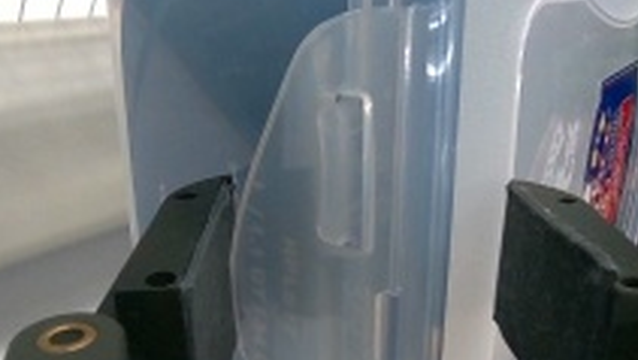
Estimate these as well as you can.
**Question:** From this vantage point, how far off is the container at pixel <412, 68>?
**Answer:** 9.8 centimeters.

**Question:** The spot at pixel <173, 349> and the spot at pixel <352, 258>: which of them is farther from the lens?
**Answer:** The spot at pixel <352, 258>.

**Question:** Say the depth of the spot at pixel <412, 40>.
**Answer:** 9.8 centimeters.

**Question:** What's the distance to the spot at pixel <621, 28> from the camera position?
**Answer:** 20.9 centimeters.

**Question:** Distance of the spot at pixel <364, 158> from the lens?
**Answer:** 10.3 centimeters.

